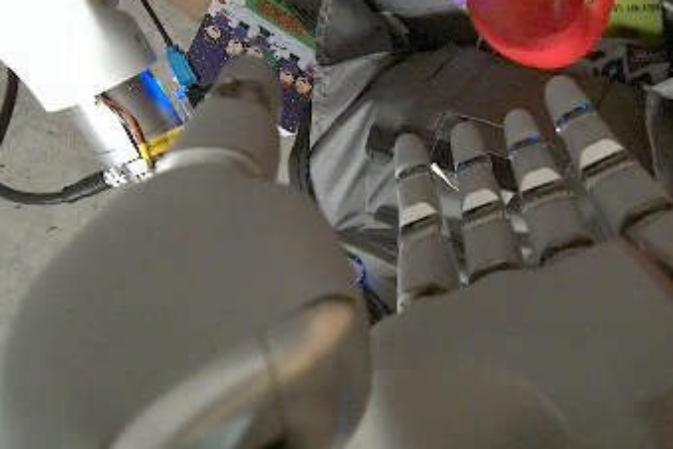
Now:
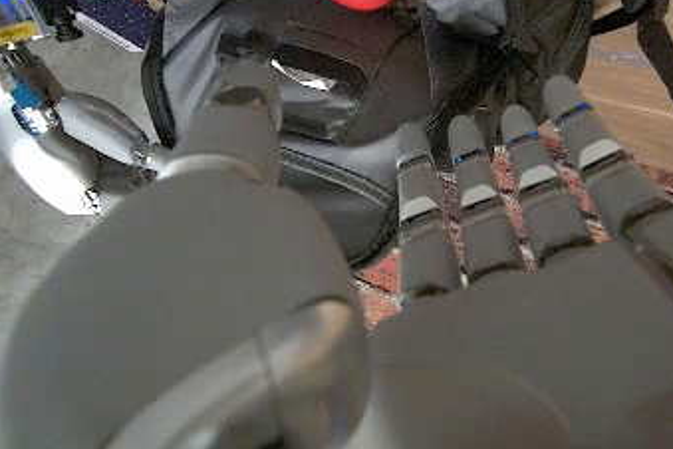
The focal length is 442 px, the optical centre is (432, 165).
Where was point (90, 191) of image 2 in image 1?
hidden
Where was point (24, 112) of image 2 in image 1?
hidden
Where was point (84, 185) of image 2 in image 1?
hidden
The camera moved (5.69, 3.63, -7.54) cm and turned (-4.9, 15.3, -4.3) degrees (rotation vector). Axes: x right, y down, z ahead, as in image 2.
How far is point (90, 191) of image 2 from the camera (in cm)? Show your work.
Match in image 1: hidden, so can't triangulate
Depth by eye ≈ 37.0 cm
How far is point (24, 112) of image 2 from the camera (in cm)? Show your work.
Match in image 1: hidden, so can't triangulate
Depth by eye ≈ 33.5 cm
